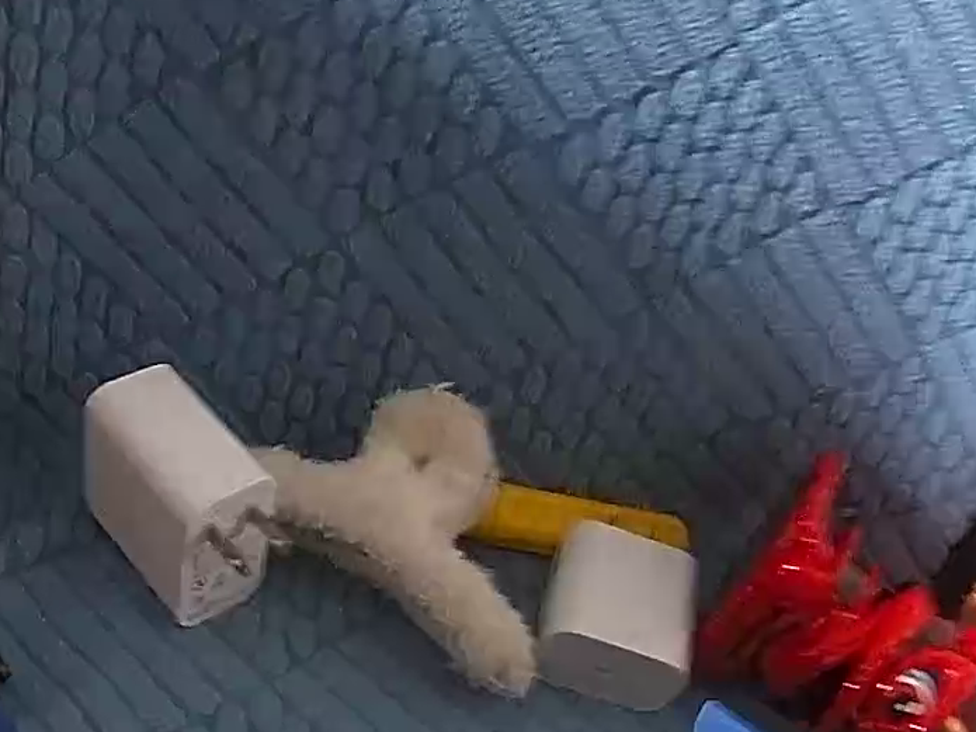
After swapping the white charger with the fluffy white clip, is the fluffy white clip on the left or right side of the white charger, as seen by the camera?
left
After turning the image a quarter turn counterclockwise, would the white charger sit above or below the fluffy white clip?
below
